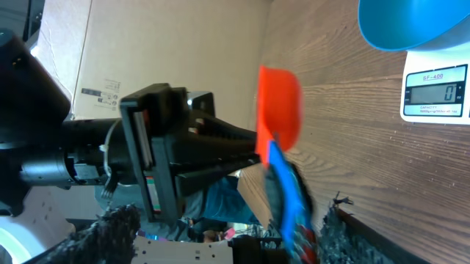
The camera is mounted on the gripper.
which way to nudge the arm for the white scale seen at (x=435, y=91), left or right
right
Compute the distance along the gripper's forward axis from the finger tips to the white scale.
~20.3 cm
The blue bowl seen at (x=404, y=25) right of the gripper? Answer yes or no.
yes
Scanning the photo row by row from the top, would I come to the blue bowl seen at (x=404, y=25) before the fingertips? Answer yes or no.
yes
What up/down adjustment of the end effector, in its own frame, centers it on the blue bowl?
up: 6.9 cm
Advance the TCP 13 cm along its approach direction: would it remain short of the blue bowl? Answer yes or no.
yes
